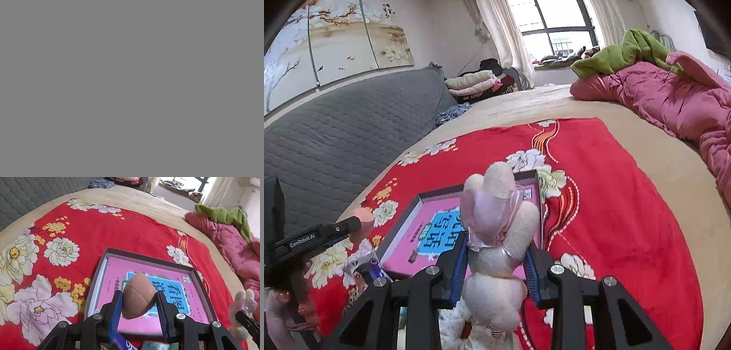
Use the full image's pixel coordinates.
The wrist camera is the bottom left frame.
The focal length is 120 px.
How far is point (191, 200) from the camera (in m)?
2.498
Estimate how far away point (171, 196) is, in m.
2.451
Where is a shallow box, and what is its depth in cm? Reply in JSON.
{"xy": [152, 259], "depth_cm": 36.2}
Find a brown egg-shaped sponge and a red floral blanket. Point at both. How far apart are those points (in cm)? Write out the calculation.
Brown egg-shaped sponge: at (139, 297), depth ≈ 11.3 cm
Red floral blanket: at (107, 230), depth ≈ 42.6 cm
Gap in the image plane ≈ 19.6 cm
Depth gap = 42.6 - 11.3 = 31.3 cm
Distance = sqrt(gap in the image plane^2 + depth gap^2) = sqrt(19.6^2 + 31.3^2) = 36.9 cm
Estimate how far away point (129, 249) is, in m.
0.397
